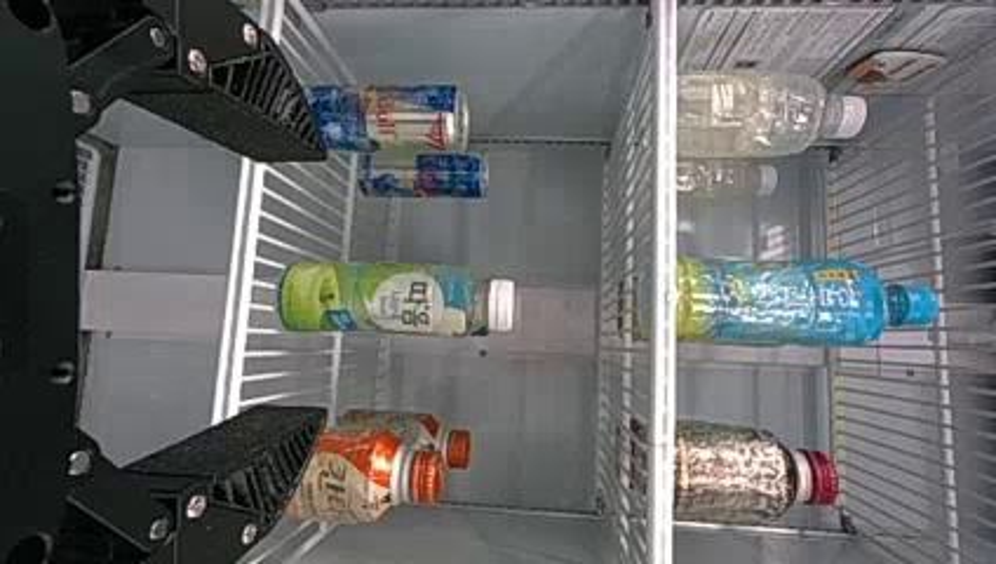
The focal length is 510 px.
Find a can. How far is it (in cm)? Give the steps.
Location: (374, 118)
Edge pixels: (389, 85), (389, 149)
Apparent span = 149 − 85 = 64 px
Physical span ≈ 4.7 cm
Depth = focal length × physical span / apparent span = 510 × 4.7 / 64 = 37.5 cm
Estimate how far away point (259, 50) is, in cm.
14.2
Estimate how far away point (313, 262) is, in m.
0.401
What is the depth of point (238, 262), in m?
0.344
